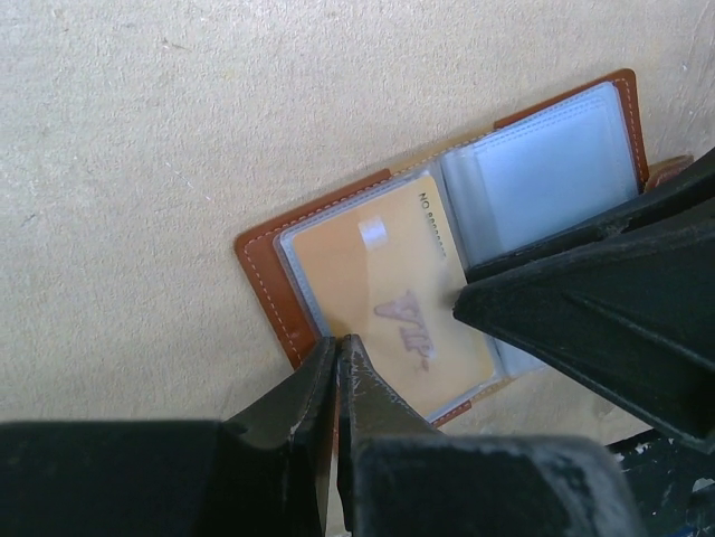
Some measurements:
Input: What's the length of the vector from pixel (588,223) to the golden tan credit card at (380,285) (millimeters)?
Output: approximately 75 millimeters
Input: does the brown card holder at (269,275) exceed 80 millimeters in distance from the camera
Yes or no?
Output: yes
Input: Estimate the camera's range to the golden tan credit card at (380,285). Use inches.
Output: approximately 6.0 inches
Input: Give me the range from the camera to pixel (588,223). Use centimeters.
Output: approximately 14.8 centimeters
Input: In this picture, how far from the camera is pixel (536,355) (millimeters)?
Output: approximately 140 millimeters
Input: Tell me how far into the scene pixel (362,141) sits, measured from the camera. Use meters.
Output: approximately 0.148 meters
